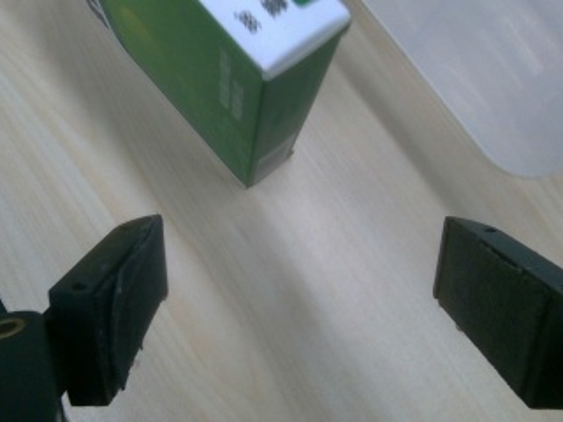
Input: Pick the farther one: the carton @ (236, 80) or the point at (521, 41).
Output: The point at (521, 41).
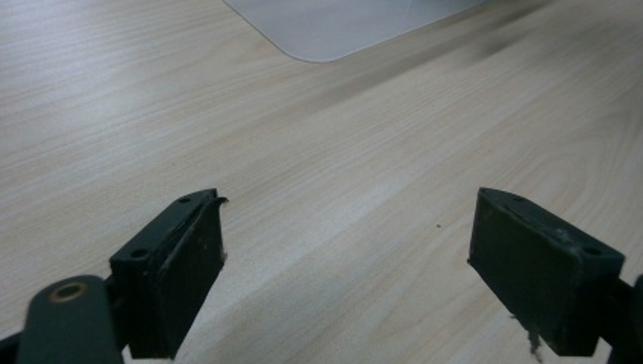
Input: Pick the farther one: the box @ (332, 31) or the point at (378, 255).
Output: The box @ (332, 31).
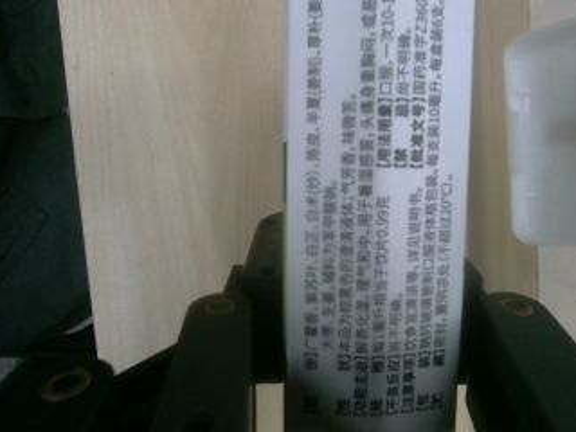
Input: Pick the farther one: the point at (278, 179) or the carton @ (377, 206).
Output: The point at (278, 179).
